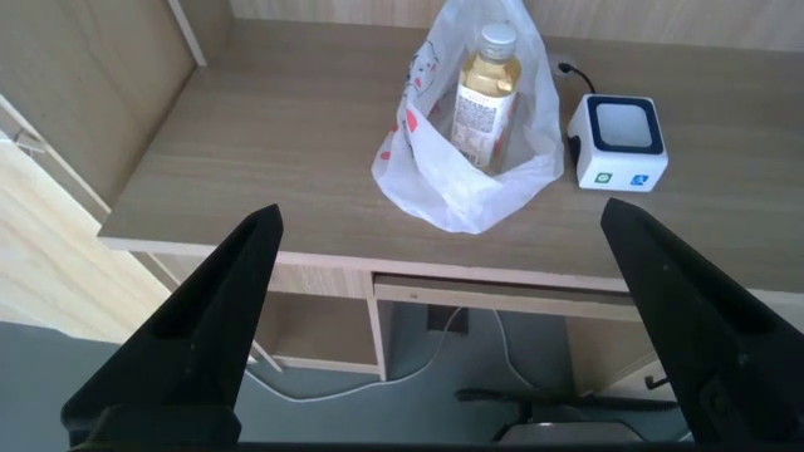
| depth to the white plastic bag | 46.8cm |
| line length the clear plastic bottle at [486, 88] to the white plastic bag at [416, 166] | 10.9cm |
